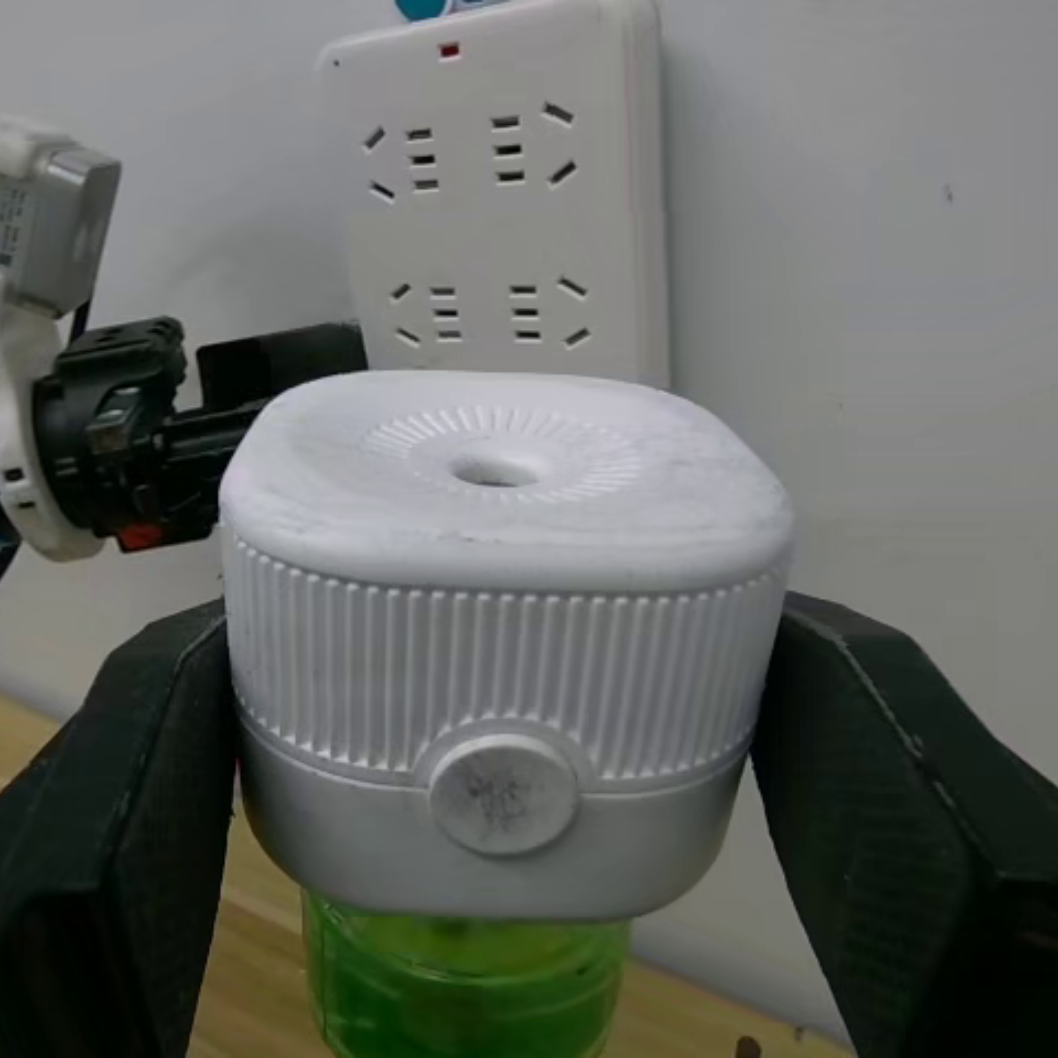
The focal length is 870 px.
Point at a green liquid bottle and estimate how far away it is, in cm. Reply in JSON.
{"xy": [466, 984], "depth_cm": 9.1}
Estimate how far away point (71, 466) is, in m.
0.224
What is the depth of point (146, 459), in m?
0.219
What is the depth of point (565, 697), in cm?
7.3
